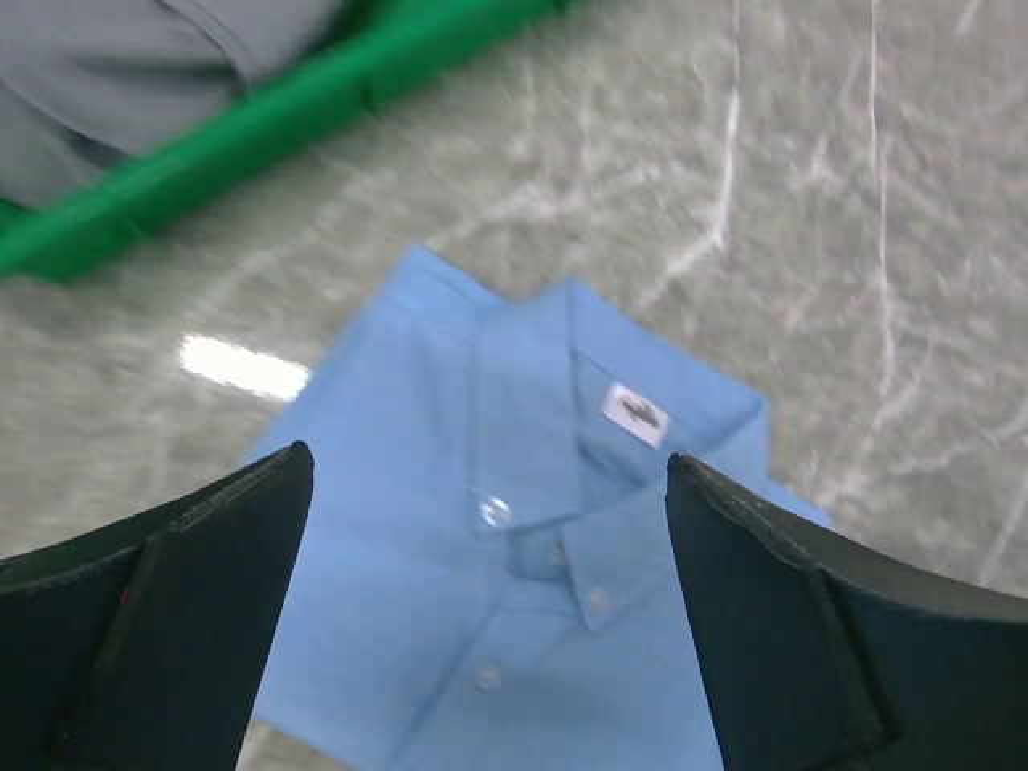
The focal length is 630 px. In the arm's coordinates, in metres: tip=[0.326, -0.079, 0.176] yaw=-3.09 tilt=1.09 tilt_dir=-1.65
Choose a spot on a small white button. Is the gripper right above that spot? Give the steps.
Small white button: pixel (493, 509)
Going straight down, the gripper lands at: (418, 486)
Gap right in the picture ≈ 0.036 m
Gap up in the picture ≈ -0.011 m
Picture right, in the arm's axes = (cos(yaw), sin(yaw)) = (cos(-3.09), sin(-3.09)) = (-0.999, -0.052)
Picture up, in the arm's axes = (-sin(yaw), cos(yaw)) = (0.052, -0.999)
Move = gap right × picture right + gap up × picture up = 0.036 × (-0.999, -0.052) + (-0.011) × (0.052, -0.999) = (-0.037, 0.009) m
Target = tip + move = (0.326, -0.079) + (-0.037, 0.009) = (0.289, -0.070) m
Length of the move = √((-0.037)² + 0.009²) = 0.038 m
Lined up (within 0.02 m)? 0.038 ≥ 0.02, so no
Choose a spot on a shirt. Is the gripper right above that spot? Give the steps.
Shirt: pixel (484, 617)
Going straight down, the gripper lands at: (418, 486)
Gap right in the picture ≈ 0.034 m
Gap up in the picture ≈ -0.062 m
Picture right, in the arm's axes = (cos(yaw), sin(yaw)) = (cos(-3.09), sin(-3.09)) = (-0.999, -0.052)
Picture up, in the arm's axes = (-sin(yaw), cos(yaw)) = (0.052, -0.999)
Move = gap right × picture right + gap up × picture up = 0.034 × (-0.999, -0.052) + (-0.062) × (0.052, -0.999) = (-0.037, 0.060) m
Target = tip + move = (0.326, -0.079) + (-0.037, 0.060) = (0.289, -0.019) m
Length of the move = √((-0.037)² + 0.060²) = 0.070 m
Lined up (within 0.02 m)? 0.070 ≥ 0.02, so no
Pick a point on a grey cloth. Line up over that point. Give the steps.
Grey cloth: pixel (105, 79)
Going straight down, the gripper lands at: (418, 486)
Gap right in the picture ≈ -0.132 m
Gap up in the picture ≈ 0.149 m
Picture right, in the arm's axes = (cos(yaw), sin(yaw)) = (cos(-3.09), sin(-3.09)) = (-0.999, -0.052)
Picture up, in the arm's axes = (-sin(yaw), cos(yaw)) = (0.052, -0.999)
Move = gap right × picture right + gap up × picture up = -0.132 × (-0.999, -0.052) + 0.149 × (0.052, -0.999) = (0.140, -0.142) m
Target = tip + move = (0.326, -0.079) + (0.140, -0.142) = (0.466, -0.221) m
Length of the move = √(0.140² + (-0.142)²) = 0.199 m
Lined up before moving (within 0.02 m)? 0.199 ≥ 0.02, so no
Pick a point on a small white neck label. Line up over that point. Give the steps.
Small white neck label: pixel (627, 408)
Going straight down, the gripper lands at: (418, 486)
Gap right in the picture ≈ 0.104 m
Gap up in the picture ≈ 0.041 m
Picture right, in the arm's axes = (cos(yaw), sin(yaw)) = (cos(-3.09), sin(-3.09)) = (-0.999, -0.052)
Picture up, in the arm's axes = (-sin(yaw), cos(yaw)) = (0.052, -0.999)
Move = gap right × picture right + gap up × picture up = 0.104 × (-0.999, -0.052) + 0.041 × (0.052, -0.999) = (-0.102, -0.046) m
Target = tip + move = (0.326, -0.079) + (-0.102, -0.046) = (0.224, -0.125) m
Length of the move = √((-0.102)² + (-0.046)²) = 0.112 m
Lined up before moving (within 0.02 m)? 0.112 ≥ 0.02, so no
